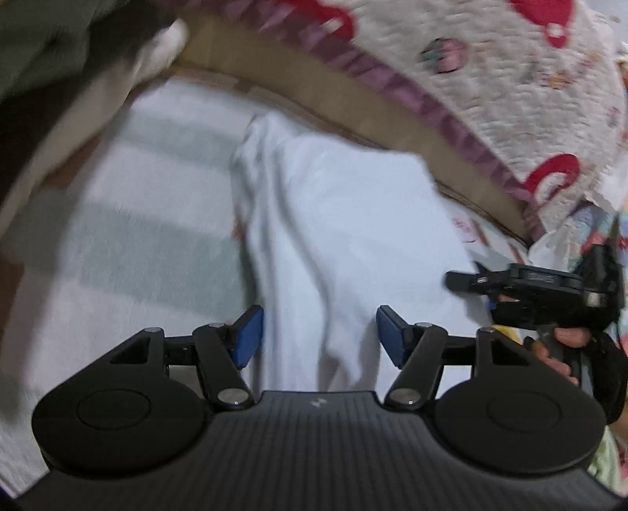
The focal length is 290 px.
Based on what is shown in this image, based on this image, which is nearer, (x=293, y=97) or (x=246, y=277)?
(x=246, y=277)

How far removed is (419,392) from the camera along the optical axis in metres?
0.061

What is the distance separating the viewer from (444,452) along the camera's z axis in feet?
0.139

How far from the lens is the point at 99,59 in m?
0.133

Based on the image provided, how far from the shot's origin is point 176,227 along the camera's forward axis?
0.625ft

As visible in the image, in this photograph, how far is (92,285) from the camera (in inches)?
5.28

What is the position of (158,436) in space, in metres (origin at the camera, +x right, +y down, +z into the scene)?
(-0.032, 0.039, 0.043)

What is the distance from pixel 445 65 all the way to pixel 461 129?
0.400 feet

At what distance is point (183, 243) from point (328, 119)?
1.073 feet

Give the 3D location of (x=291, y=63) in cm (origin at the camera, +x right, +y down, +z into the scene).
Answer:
(-3.7, -24.7, 35.2)

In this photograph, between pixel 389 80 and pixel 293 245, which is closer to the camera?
pixel 293 245

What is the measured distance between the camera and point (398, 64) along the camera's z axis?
1.166 ft

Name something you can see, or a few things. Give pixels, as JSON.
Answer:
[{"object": "white garment", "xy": [338, 236]}]

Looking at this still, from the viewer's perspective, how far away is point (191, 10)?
266 mm

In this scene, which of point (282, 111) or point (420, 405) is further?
point (282, 111)

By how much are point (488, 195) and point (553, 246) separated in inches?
12.61

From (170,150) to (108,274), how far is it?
131 mm

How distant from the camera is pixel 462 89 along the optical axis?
0.382 metres
